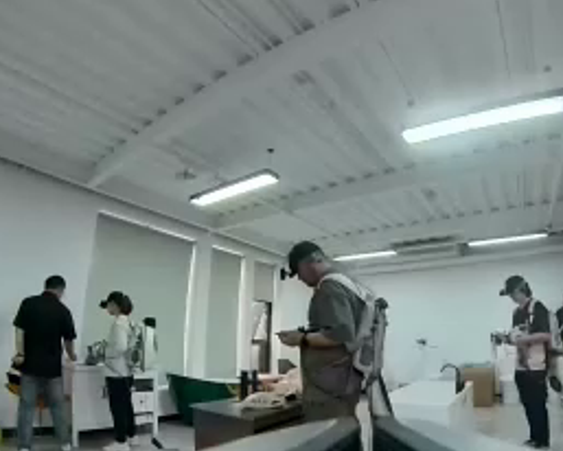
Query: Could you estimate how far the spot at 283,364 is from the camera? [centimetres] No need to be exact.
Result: 516 cm
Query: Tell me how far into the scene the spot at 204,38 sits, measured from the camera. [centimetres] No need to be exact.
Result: 199 cm
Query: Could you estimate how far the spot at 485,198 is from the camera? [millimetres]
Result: 3704 mm
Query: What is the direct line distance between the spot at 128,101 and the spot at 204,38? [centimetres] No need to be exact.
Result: 98 cm
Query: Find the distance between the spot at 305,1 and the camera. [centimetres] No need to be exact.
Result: 167 cm
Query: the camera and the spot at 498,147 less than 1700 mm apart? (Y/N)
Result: N
